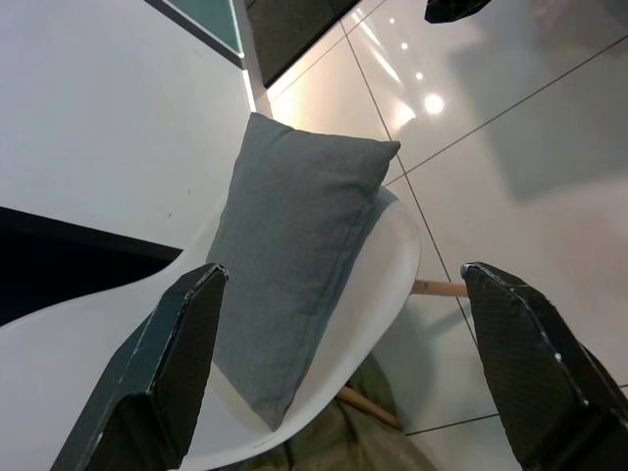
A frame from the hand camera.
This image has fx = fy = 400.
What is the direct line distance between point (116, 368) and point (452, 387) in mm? It comes to 886 mm.
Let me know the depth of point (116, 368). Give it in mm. It's roughly 70 mm from the lens.
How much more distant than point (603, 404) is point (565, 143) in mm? About 753 mm.
